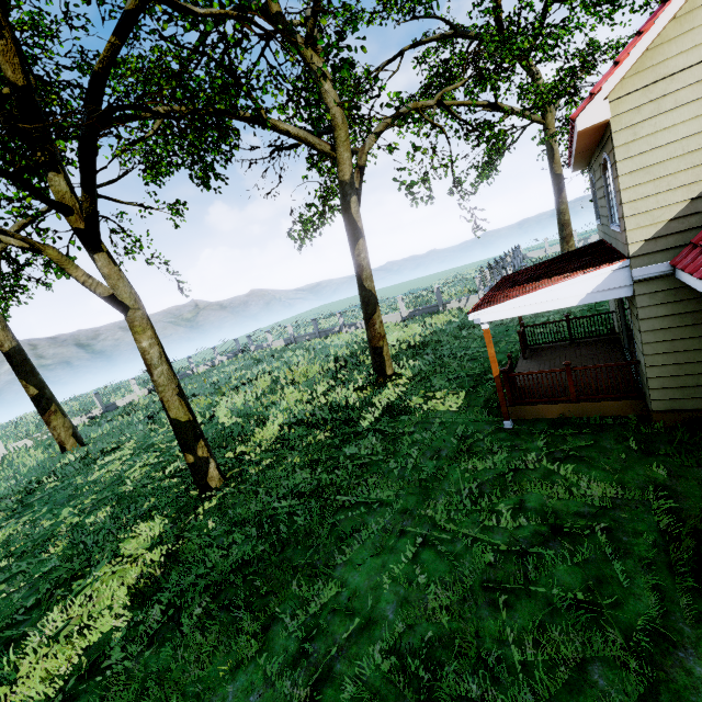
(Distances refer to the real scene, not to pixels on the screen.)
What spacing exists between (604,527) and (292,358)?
2445 centimetres

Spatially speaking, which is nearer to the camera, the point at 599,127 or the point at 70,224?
the point at 599,127

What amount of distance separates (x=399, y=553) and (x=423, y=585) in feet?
2.87

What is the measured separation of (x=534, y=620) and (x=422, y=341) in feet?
51.8

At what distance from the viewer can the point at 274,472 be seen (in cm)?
1038

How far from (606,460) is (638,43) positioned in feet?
23.6

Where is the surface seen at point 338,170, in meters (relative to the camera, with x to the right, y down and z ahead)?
(-0.50, -7.16, 13.93)

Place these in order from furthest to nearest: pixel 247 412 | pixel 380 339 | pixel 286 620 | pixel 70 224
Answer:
pixel 247 412
pixel 380 339
pixel 70 224
pixel 286 620

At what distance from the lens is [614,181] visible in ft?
22.4

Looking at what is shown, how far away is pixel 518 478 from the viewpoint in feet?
23.5

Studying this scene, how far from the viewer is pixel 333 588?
19.2 ft

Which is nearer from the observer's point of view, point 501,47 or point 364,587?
point 364,587

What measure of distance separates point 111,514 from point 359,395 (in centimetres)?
951

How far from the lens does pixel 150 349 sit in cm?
1030

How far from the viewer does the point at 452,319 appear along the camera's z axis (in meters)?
24.0

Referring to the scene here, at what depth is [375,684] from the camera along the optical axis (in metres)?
4.36

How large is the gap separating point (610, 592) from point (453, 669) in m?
2.27

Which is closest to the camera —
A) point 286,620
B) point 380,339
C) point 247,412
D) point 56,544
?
point 286,620

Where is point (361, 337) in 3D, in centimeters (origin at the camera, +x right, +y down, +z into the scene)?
(77, -101, 2595)

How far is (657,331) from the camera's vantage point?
22.6 ft

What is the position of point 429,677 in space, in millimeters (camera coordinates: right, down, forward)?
(954, 3969, 4270)

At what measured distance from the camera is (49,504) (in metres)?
13.9

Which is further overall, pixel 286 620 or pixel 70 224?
pixel 70 224
